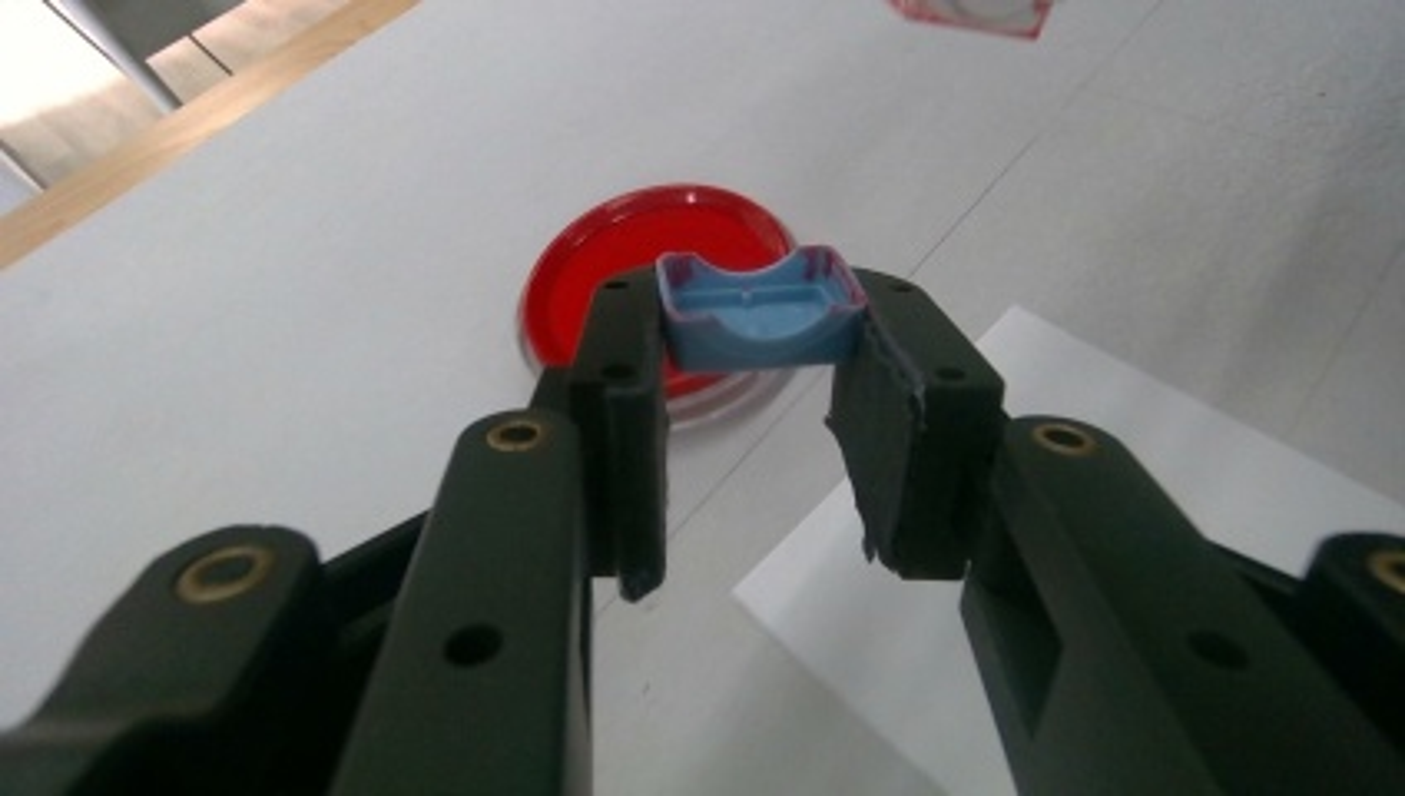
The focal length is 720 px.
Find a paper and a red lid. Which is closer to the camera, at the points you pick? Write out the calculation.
Paper: at (869, 628), depth ~ 14.9 cm
Red lid: at (661, 220), depth ~ 21.2 cm
Depths: 14.9 < 21.2
Closer: paper
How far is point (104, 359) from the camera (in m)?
0.244
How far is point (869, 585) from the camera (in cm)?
15.4
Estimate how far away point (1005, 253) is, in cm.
19.7
